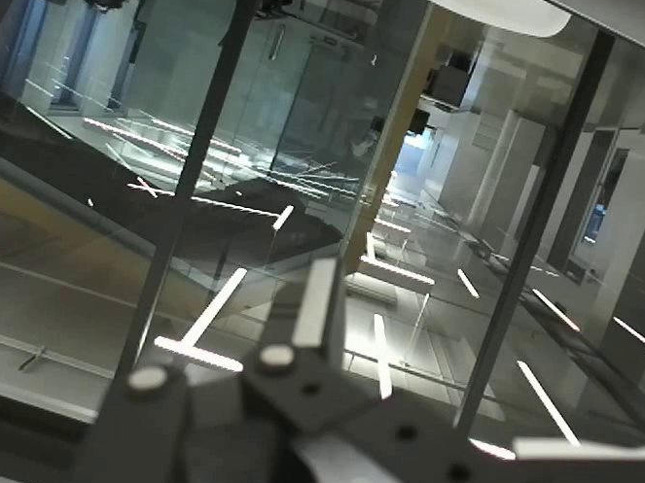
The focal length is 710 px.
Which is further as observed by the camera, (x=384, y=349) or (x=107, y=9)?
(x=384, y=349)

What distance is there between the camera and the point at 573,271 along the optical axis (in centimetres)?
583.7

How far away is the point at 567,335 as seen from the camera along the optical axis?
18.537 feet

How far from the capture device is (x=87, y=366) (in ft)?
17.154

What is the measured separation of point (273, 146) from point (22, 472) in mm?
2675

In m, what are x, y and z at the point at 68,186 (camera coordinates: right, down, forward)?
(-1.764, -0.398, 5.236)

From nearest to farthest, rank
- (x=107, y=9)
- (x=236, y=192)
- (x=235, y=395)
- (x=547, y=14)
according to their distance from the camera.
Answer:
(x=235, y=395) → (x=547, y=14) → (x=107, y=9) → (x=236, y=192)

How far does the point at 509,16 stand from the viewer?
1539 millimetres

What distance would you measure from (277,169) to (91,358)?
1879 mm

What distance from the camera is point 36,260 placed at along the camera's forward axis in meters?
5.257

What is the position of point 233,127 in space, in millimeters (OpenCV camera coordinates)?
(-645, -848, 5355)

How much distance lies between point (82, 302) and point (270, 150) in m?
1.724

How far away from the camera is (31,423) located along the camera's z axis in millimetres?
4154

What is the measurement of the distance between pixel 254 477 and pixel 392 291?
5.817 metres

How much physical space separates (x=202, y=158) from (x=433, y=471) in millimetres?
2558

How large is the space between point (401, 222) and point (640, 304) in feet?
6.586

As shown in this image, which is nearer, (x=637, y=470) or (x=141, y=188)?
(x=637, y=470)

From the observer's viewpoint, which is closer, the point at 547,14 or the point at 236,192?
the point at 547,14

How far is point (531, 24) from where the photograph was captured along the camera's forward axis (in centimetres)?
154.7

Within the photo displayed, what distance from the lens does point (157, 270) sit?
2808mm

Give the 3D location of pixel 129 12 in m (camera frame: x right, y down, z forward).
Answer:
(-1.323, -1.598, 5.051)

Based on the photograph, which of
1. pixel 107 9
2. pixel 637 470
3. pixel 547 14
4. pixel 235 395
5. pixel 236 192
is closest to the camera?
pixel 637 470

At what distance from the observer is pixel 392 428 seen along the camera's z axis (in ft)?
0.302
